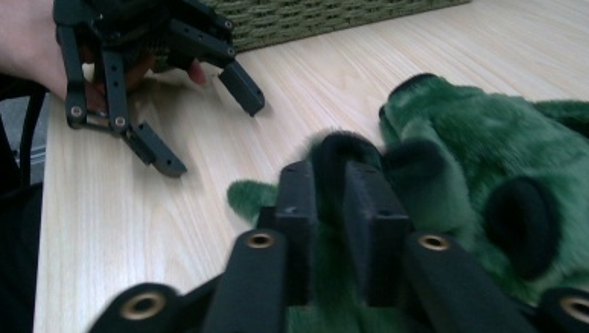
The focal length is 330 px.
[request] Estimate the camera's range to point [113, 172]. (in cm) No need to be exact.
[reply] 23cm.
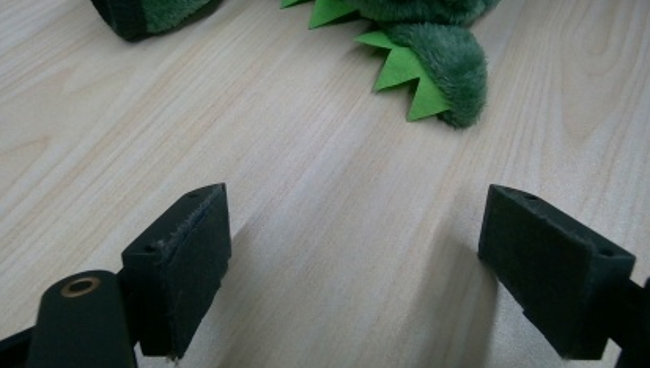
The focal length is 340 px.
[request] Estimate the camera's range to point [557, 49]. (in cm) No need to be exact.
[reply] 15cm.
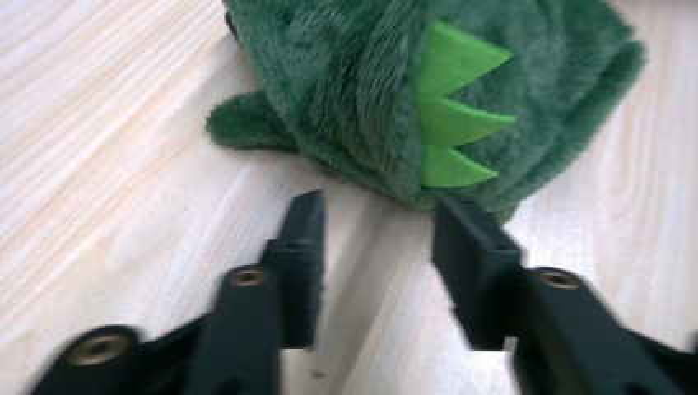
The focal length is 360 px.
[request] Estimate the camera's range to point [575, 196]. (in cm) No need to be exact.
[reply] 16cm.
